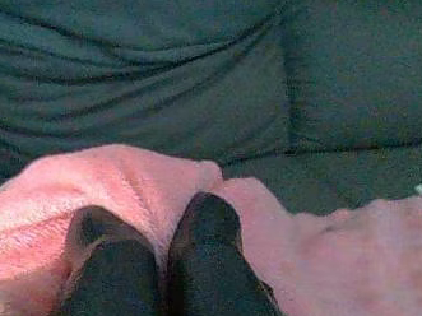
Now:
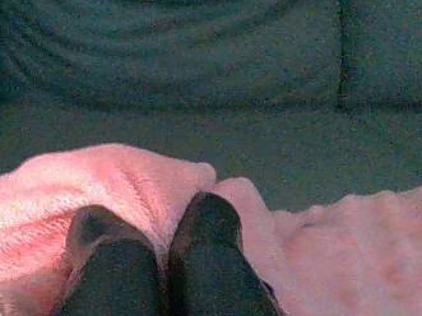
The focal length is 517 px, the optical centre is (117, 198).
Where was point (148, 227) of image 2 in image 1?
moved
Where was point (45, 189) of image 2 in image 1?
moved
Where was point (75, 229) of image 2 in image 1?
moved
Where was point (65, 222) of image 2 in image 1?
moved
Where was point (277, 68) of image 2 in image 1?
[226, 127]
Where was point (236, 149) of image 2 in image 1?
hidden
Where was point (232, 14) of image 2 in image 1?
[177, 82]
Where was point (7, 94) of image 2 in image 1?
out of view
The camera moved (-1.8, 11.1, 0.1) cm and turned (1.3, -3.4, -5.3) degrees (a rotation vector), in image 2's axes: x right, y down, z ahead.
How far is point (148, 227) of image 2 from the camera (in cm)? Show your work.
Same point in image 1: it moved, so can't triangulate
Depth: about 9.6 cm
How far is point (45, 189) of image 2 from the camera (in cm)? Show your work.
Same point in image 1: it moved, so can't triangulate
Depth: about 11.6 cm
